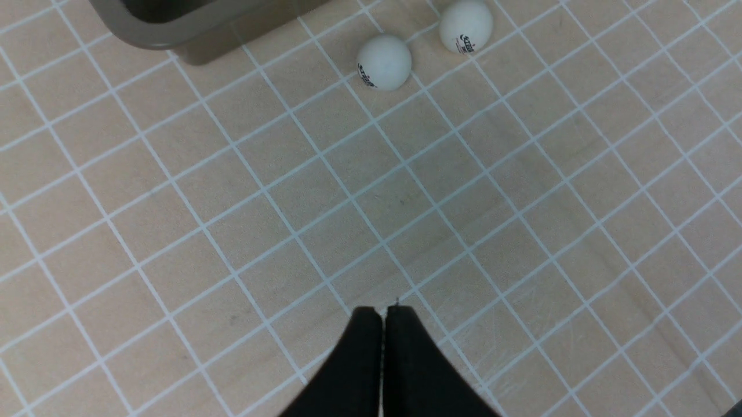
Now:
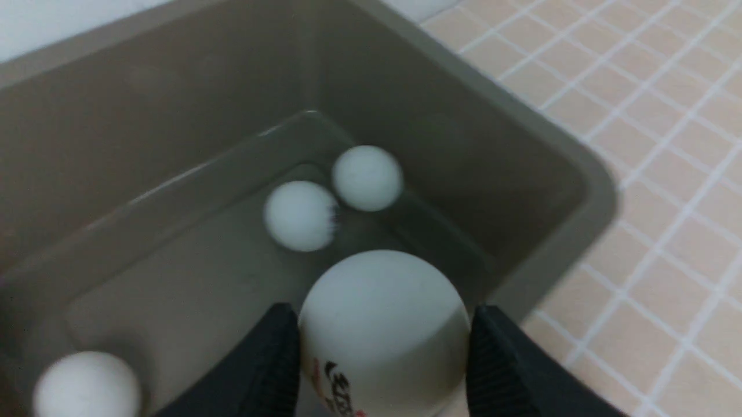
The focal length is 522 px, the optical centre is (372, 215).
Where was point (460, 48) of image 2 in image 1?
out of view
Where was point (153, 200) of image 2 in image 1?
out of view
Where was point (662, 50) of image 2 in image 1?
out of view
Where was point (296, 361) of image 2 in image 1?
on the gripper
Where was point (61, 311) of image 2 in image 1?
out of view
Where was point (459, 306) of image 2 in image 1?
on the gripper
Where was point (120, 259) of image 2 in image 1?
out of view
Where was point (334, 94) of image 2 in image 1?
out of view
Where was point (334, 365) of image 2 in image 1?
moved
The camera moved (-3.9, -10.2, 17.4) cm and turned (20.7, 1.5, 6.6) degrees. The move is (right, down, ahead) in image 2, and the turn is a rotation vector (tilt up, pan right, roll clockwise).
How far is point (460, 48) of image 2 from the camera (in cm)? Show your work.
Match in image 1: out of view, so can't triangulate
Estimated depth: about 43.9 cm
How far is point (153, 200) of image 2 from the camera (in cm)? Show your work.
Match in image 1: out of view, so can't triangulate
Estimated depth: about 31.5 cm
